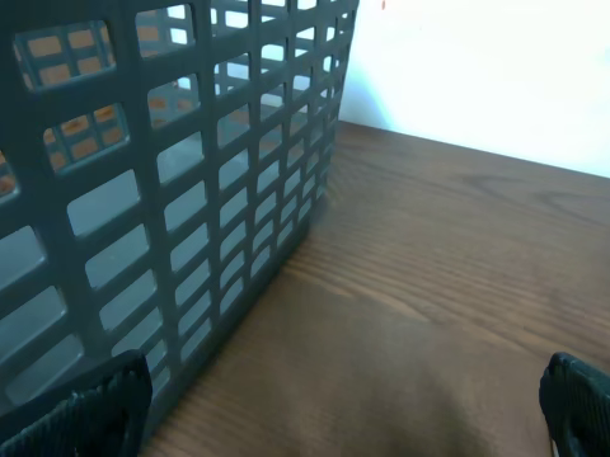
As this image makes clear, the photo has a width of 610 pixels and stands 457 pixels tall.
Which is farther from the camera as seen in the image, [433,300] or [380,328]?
[433,300]

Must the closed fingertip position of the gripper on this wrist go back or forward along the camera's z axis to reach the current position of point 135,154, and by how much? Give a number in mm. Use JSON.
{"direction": "forward", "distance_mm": 47}

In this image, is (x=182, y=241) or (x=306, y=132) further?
(x=306, y=132)

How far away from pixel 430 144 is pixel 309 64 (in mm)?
391

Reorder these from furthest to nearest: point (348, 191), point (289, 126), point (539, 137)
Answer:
point (539, 137), point (348, 191), point (289, 126)

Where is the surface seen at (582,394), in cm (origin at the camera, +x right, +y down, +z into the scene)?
(5.4, 3.2, 7.5)

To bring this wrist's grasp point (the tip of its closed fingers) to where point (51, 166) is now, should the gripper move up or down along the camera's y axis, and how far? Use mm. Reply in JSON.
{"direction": "up", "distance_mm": 50}

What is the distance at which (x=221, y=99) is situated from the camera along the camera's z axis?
0.577 feet

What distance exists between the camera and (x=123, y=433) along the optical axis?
93 mm

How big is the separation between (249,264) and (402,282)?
0.146m

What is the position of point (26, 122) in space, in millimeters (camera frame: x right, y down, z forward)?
(-67, -26, 105)

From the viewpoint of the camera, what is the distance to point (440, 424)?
0.248 meters

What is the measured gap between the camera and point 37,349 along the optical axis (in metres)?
0.131

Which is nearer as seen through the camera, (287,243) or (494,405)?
(494,405)

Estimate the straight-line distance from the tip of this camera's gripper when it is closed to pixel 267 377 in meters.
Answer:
0.196

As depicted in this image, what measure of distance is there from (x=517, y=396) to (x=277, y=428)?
0.523 feet

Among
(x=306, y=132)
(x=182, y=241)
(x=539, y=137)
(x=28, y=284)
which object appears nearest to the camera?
(x=28, y=284)

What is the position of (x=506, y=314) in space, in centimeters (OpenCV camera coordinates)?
(16.5, 7.0, 32.3)

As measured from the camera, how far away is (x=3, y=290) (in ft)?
0.380

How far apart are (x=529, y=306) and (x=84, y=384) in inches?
13.41

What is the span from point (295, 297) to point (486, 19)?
419 mm

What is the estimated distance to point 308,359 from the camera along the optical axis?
0.288 meters

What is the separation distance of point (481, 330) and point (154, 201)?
26.1 cm

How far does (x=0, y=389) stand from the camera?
123 mm

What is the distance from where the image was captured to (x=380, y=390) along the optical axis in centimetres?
26.8

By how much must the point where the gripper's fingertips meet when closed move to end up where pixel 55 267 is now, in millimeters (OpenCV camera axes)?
(-81, -23, 33)

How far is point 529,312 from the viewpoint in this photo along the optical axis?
0.324 meters
